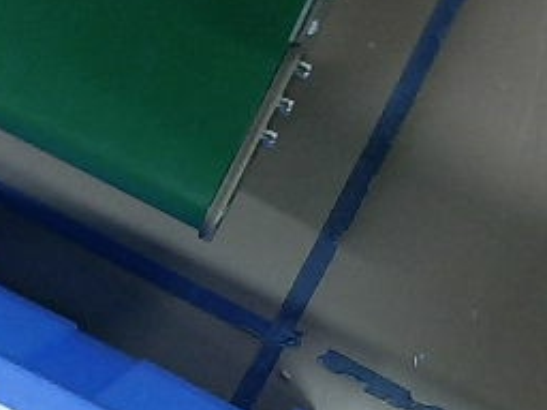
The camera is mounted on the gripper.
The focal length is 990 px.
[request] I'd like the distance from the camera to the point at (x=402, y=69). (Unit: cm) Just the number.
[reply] 44.5
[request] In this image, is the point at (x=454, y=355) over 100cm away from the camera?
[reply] nope
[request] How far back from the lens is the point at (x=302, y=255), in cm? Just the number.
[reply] 45.0
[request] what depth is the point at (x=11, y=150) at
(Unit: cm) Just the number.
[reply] 45.7
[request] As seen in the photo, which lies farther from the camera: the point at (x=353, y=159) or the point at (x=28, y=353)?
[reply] point at (x=353, y=159)
